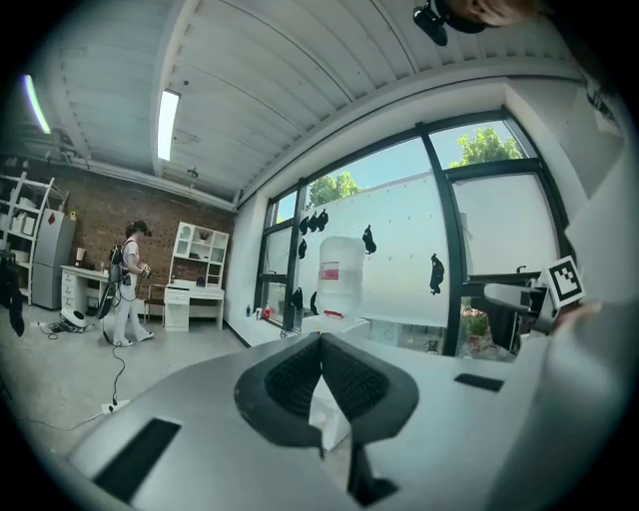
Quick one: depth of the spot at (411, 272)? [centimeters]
approximately 105.9 cm
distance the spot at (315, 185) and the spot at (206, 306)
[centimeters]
approximately 323.7 cm
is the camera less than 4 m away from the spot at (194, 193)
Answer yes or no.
yes
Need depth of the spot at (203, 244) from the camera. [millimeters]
approximately 2645 mm
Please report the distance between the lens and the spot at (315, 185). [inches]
approximately 83.3 in
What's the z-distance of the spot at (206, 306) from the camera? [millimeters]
approximately 2715 mm
